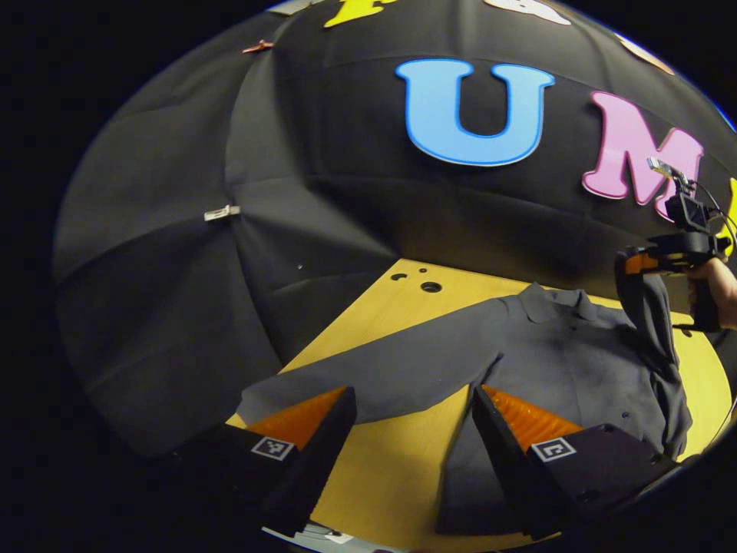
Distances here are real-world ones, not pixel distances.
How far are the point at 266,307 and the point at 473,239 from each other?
61.3 centimetres

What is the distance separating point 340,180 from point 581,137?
59.9 centimetres

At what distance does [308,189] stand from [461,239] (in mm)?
454

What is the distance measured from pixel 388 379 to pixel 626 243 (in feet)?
2.10

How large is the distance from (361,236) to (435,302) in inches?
12.26

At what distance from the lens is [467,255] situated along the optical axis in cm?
61.0

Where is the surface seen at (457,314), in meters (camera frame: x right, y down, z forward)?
(0.179, 0.088, 0.468)

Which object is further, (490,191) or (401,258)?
(401,258)

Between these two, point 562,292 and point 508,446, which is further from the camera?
point 562,292

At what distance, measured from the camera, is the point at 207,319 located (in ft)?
1.78

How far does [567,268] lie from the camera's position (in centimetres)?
47.3

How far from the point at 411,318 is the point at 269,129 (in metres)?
0.68

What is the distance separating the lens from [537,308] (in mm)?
462

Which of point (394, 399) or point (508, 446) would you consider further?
point (394, 399)

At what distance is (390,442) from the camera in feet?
0.80

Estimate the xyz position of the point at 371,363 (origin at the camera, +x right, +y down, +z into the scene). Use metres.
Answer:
(0.000, 0.157, 0.370)

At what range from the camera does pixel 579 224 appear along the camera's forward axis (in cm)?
39.2

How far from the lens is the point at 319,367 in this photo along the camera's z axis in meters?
0.36

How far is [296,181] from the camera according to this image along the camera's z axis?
0.64 meters

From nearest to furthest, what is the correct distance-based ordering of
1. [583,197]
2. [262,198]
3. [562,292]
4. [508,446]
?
[508,446] < [583,197] < [562,292] < [262,198]

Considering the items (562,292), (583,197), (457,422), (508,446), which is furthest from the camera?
(562,292)

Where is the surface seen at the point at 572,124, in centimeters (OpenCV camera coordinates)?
(38.0, -36.4, 26.8)

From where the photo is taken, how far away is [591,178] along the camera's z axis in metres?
0.31
